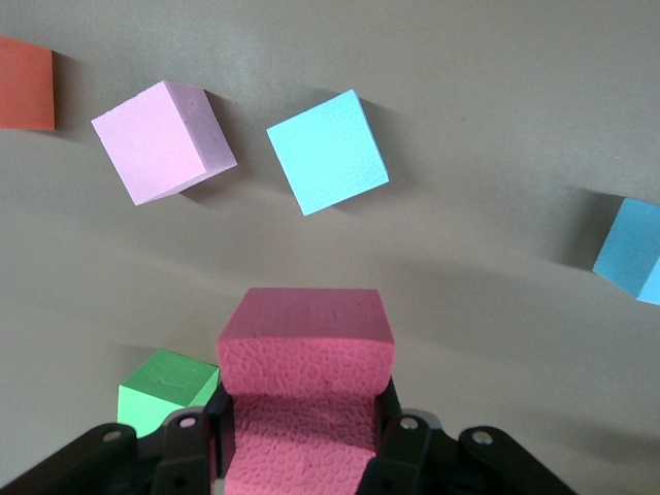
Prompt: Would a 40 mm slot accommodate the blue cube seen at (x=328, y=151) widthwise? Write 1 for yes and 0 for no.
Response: 0

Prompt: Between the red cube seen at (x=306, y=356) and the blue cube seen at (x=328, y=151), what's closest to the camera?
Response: red cube

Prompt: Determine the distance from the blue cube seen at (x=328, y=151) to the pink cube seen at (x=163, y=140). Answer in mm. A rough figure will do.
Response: 110

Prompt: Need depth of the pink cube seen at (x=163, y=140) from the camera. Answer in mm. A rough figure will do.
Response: 263

